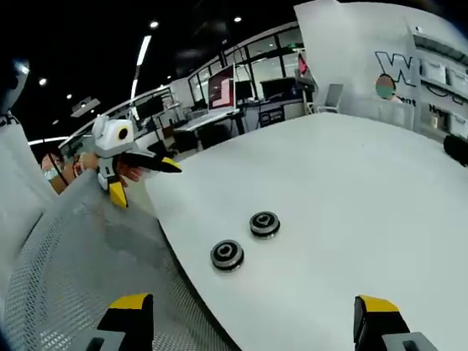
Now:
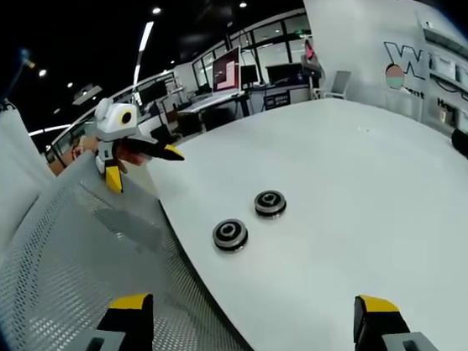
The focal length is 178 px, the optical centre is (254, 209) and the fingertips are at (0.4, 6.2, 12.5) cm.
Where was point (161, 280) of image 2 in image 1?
[162, 298]
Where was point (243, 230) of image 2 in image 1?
[239, 250]
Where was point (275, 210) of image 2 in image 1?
[269, 230]
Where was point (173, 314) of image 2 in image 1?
[174, 330]
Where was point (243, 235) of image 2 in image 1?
[239, 254]
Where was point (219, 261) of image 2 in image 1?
[218, 280]
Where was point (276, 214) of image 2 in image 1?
[271, 234]
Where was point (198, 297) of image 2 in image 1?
[198, 314]
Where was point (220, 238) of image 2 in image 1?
[218, 258]
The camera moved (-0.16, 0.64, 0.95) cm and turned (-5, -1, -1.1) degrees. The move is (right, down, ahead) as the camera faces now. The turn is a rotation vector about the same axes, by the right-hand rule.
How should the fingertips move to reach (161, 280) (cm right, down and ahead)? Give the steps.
Same point in image 1: (162, 298)
Lens distortion: too large to triangulate
Estimated depth ≈ 17.9 cm
Right of the camera ≈ -11.1 cm
Down from the camera ≈ 8.6 cm
Offset = (right, down, depth) - fingertips = (-11.1, 8.6, 17.9) - (0.4, 6.2, 12.5) = (-11.5, 2.4, 5.4) cm
Would the fingertips close on that exact spot? no
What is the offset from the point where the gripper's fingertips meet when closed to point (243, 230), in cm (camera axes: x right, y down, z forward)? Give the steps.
Same point in image 1: (239, 250)
Lens distortion: small
Corrected for the turn = (239, 250) rotated by (5, 1, 1.1) degrees = (242, 234)
Parallax in y = 234 - 230 = 4 px, too small to triangulate
Estimated depth ≈ 21.0 cm
Right of the camera = (x - centre x) · depth / focal length = (243 - 254) · 21.0 / 178 = -1.3 cm
Down from the camera = (y - centre y) · depth / focal length = (230 - 209) · 21.0 / 178 = 2.5 cm
Offset = (right, down, depth) - fingertips = (-1.3, 2.5, 21.0) - (0.4, 6.2, 12.5) = (-1.7, -3.7, 8.5) cm
Would the fingertips close on that exact spot? no
